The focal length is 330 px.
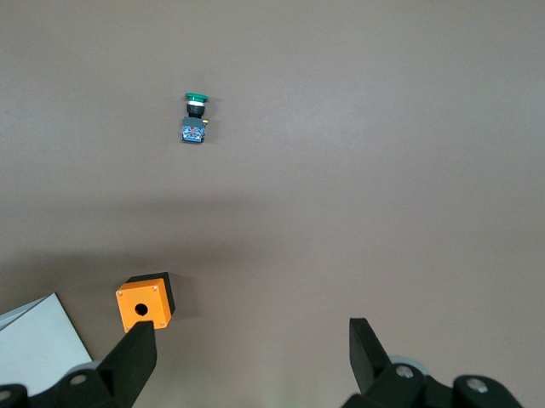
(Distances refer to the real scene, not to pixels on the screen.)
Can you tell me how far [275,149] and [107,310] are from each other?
17.28 inches

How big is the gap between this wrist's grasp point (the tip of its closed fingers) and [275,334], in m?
0.52

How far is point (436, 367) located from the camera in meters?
0.67

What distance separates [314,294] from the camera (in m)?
0.63

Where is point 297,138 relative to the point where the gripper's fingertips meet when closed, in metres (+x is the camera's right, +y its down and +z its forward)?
(0.051, -0.179, 0.418)

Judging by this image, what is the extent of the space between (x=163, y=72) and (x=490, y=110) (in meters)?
0.58

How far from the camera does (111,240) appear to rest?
0.60 meters

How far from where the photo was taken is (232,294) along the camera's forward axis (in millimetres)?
627

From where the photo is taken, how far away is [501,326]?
2.173 ft

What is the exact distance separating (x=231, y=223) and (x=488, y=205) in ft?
1.59

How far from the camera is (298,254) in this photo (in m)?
0.62

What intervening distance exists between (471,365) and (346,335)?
27.6 cm

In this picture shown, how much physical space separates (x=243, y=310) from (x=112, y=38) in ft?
1.74

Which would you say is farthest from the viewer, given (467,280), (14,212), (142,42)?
(467,280)

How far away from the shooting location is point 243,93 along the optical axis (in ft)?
1.85

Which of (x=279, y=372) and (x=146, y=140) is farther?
(x=279, y=372)

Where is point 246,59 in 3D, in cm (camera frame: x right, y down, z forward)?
(-4.7, -24.7, 55.5)

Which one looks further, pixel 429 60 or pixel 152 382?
pixel 152 382

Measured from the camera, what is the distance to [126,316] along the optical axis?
1.830ft

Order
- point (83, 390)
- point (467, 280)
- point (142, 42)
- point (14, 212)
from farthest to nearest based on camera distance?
point (467, 280) → point (14, 212) → point (142, 42) → point (83, 390)

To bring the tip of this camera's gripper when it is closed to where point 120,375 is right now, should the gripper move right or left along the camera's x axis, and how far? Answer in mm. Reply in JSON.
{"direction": "left", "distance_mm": 44}

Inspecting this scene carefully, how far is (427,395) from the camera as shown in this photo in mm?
98

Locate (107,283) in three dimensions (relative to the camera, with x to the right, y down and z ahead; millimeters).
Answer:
(-312, 146, 612)

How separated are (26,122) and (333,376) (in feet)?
2.43

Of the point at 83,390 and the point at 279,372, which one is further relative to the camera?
the point at 279,372

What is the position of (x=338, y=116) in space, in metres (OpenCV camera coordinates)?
(0.112, -0.156, 0.579)

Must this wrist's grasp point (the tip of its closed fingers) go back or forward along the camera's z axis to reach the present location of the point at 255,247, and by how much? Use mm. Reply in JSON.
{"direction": "forward", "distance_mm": 449}
